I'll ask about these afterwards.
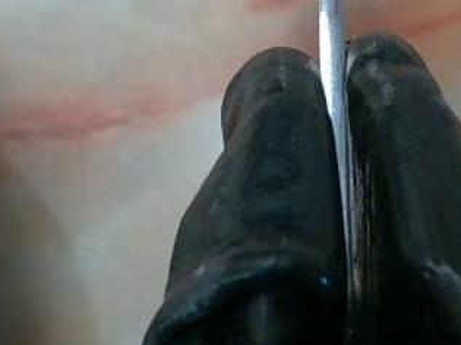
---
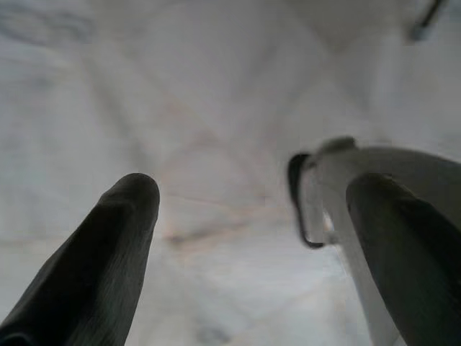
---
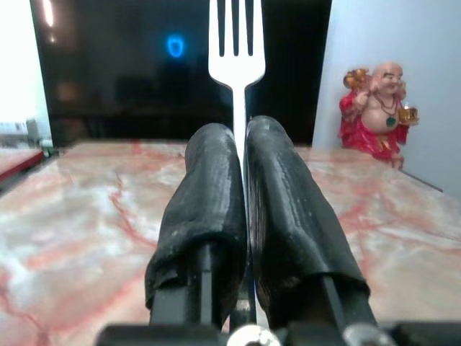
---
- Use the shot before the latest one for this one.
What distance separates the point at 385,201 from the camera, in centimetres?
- Around 8.1cm.
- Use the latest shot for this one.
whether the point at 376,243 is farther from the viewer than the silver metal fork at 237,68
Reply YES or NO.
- YES.
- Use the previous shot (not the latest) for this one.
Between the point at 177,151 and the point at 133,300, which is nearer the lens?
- The point at 133,300.
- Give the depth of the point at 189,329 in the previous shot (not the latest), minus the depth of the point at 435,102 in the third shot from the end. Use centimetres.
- 54.6cm.
